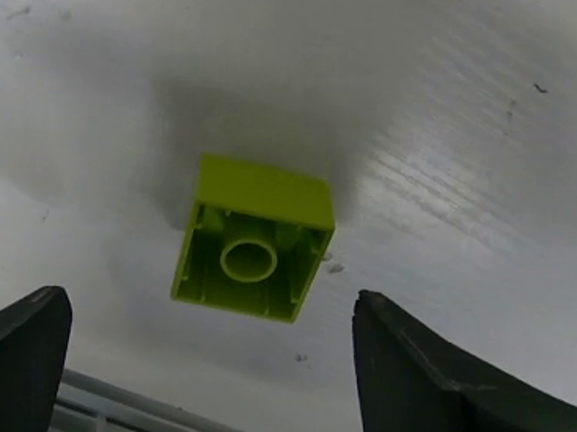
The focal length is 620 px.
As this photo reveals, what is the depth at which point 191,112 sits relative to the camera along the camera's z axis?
144 mm

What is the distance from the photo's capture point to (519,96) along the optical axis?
14.6 centimetres

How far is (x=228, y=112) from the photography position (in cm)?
14.5

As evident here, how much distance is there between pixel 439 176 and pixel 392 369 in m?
0.064

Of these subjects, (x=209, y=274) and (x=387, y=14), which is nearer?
(x=387, y=14)

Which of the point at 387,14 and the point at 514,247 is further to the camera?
the point at 514,247

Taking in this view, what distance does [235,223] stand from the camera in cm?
14.5

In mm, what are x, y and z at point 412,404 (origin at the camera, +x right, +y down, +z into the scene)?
(19, 29, 97)

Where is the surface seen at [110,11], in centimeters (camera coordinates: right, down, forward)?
(-3.8, -4.4, 12.9)

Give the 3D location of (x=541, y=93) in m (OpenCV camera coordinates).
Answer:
(0.056, -0.027, 0.145)

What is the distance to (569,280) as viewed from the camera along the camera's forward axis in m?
0.180

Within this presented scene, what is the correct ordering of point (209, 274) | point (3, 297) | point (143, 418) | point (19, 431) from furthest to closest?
point (143, 418)
point (3, 297)
point (209, 274)
point (19, 431)

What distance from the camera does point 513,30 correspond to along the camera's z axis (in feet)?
0.447

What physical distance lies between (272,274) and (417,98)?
0.180ft

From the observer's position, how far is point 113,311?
183 millimetres

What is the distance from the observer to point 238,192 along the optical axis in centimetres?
14.2

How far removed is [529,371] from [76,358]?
0.146 metres

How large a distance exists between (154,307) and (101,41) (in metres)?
0.082

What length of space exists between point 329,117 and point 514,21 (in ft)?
0.142

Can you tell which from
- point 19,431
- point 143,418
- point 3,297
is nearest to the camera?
point 19,431

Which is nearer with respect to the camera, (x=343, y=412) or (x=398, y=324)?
(x=398, y=324)

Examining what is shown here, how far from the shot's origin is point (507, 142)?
15.3 centimetres

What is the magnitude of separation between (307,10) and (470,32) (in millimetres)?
35
